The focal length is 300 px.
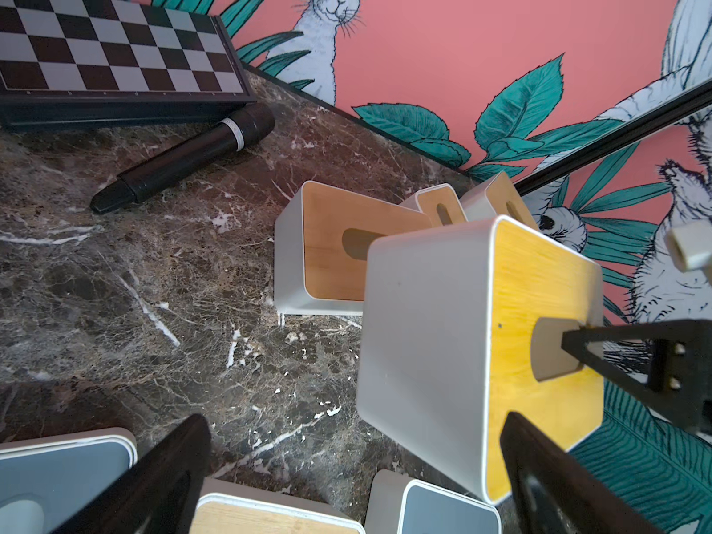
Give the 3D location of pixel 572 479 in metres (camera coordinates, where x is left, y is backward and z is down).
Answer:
(-0.049, -0.069, 0.044)

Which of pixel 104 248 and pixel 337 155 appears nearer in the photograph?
pixel 104 248

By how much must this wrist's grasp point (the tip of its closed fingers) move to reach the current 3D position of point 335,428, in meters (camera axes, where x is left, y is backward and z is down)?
(0.025, -0.282, 0.140)

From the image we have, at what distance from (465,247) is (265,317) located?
0.279m

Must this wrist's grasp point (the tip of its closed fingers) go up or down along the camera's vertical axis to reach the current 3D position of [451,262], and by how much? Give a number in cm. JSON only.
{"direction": "up", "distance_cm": 5.0}

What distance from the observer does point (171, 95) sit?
0.333 m

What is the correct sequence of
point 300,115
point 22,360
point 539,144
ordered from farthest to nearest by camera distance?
point 539,144
point 300,115
point 22,360

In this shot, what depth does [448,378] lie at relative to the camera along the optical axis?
153 millimetres

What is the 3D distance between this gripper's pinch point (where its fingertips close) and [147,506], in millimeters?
54

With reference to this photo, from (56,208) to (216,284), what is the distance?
15.7cm

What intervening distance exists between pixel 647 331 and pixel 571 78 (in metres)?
0.544

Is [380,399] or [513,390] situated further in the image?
[380,399]

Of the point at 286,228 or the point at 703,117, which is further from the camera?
the point at 703,117

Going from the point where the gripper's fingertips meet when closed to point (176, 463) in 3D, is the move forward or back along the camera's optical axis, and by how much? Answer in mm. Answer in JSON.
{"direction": "back", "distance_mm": 18}

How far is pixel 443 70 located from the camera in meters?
0.522

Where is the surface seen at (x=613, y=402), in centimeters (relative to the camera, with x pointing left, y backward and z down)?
(-53.8, -64.1, 26.5)

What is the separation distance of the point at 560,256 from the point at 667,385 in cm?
9.7

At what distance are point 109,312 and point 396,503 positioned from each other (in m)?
0.353

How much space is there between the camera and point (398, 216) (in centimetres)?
40.2

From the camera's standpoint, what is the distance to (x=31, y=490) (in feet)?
0.650

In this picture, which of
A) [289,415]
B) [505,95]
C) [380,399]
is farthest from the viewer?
[505,95]

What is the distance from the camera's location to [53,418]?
0.803 feet

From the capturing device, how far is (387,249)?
19.9cm

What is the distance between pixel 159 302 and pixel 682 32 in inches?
33.58

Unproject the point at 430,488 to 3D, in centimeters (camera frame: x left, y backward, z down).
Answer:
(-8.8, -36.4, 24.7)

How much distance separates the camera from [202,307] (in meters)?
0.328

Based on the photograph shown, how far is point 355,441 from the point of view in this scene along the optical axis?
15.29 inches
